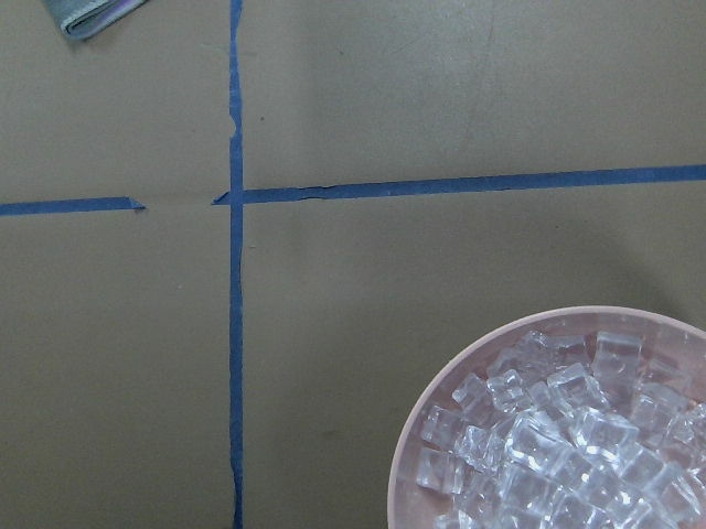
Looking at this photo, what's the depth of the spot at pixel (107, 101), in cm?
Answer:
40.1
Which has the lower depth value, the spot at pixel (517, 353) or the spot at pixel (184, 338)?
Answer:
spot at pixel (517, 353)
Taking depth into account, what's the distance between the spot at pixel (184, 338) and the spot at pixel (517, 353), in cm?
Answer:
23.7
How far apart, point to point, are the spot at pixel (46, 129) and the spot at pixel (35, 163), in cm?
Answer:
2.9
What's the depth of the spot at pixel (654, 267) in this frame, in cm?
Answer:
33.1
